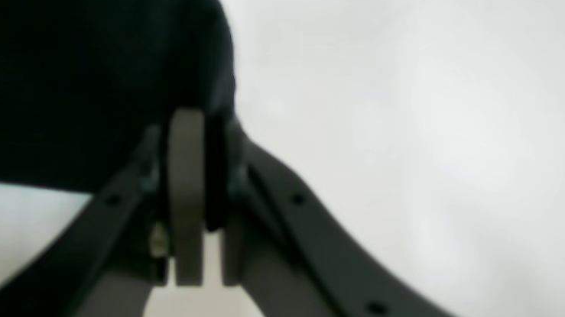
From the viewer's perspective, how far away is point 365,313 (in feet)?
0.195

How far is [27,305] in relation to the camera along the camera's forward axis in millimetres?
53

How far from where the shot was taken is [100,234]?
0.228 ft

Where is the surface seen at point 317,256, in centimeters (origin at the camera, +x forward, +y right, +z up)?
(7.0, 0.5, -1.6)

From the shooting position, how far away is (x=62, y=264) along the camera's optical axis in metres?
0.061

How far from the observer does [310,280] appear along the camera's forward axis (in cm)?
6.6

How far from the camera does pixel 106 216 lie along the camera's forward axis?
74 millimetres

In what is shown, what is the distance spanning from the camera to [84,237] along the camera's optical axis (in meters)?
0.068

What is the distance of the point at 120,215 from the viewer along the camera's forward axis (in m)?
0.075

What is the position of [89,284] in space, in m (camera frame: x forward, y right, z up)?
(0.059, -0.029, -0.019)

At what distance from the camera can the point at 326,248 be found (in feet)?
0.238
